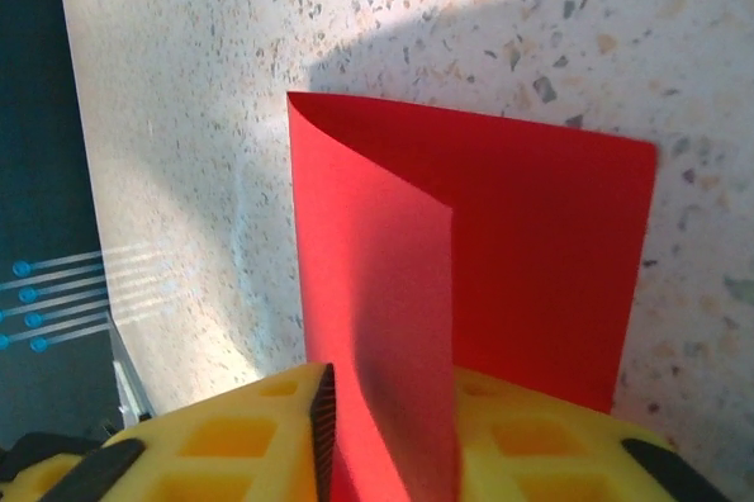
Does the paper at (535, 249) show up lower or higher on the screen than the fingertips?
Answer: higher
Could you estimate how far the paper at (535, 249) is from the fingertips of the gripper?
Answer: 1.6 inches
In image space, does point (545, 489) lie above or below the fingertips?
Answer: below
